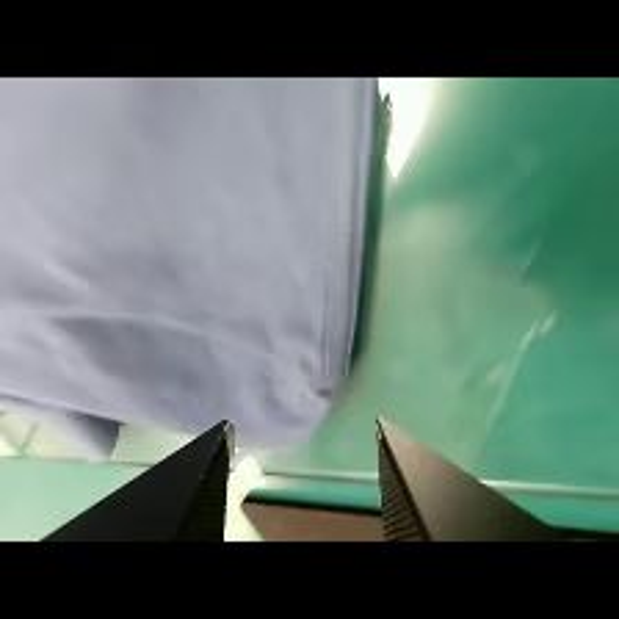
[request] What distance separates point column 205, row 236 from the camera (centimetres)? Digits only.
[reply] 20.4
[request] Checking: how far is point column 562, row 258 from my camera right now (centimetres)? Digits only.
[reply] 16.1
[request] How far from the camera would you say point column 330, row 319 is (centimetres)? Digits only.
[reply] 20.6
